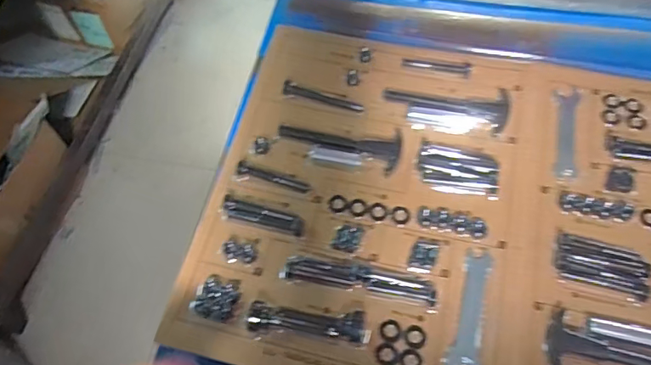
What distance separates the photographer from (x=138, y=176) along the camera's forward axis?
72.86 inches

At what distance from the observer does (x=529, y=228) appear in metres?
0.479

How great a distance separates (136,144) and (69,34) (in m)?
0.664

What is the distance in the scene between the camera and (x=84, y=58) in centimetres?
196.7

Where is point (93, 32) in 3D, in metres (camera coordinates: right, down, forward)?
(-0.993, -0.643, 2.148)

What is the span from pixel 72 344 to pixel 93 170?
0.593 m

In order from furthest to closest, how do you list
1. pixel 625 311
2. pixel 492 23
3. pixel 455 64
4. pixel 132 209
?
pixel 132 209 → pixel 492 23 → pixel 455 64 → pixel 625 311

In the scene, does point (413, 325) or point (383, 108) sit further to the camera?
point (383, 108)

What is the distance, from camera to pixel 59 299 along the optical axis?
1.652m

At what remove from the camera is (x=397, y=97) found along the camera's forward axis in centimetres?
57.0

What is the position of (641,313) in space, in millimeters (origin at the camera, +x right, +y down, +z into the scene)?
(278, 116, 441)

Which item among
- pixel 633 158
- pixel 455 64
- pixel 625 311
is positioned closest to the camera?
pixel 625 311

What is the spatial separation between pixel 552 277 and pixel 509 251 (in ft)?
0.141

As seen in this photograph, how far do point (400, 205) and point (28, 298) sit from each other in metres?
1.499

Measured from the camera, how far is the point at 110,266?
1.807m

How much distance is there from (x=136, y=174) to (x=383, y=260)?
61.57 inches

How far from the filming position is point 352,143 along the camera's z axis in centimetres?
54.1

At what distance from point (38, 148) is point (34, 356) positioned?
0.671 meters

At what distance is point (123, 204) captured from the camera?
182.3 cm

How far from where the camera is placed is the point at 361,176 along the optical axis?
20.53 inches

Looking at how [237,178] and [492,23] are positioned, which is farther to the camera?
[492,23]

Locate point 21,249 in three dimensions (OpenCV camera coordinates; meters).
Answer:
(-0.887, 0.195, 1.462)

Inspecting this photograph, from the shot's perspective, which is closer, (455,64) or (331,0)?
(455,64)
